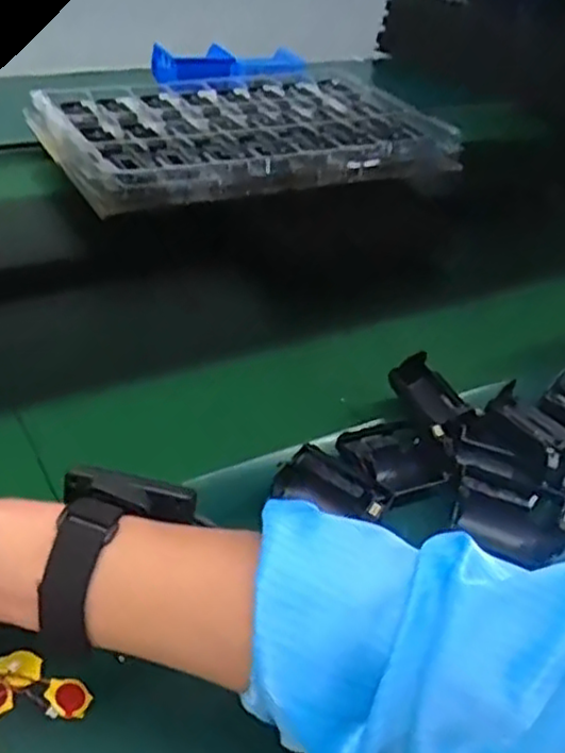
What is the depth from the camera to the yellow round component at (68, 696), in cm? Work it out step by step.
Edge pixels: (43, 698), (93, 698)
Real span across the view ~ 2.7 cm
Span in pixels = 93 - 43 = 50 px
Focal length ~ 730 px
Depth = focal length * real span / span in pixels = 730 * 2.7 / 50 = 39.4 cm
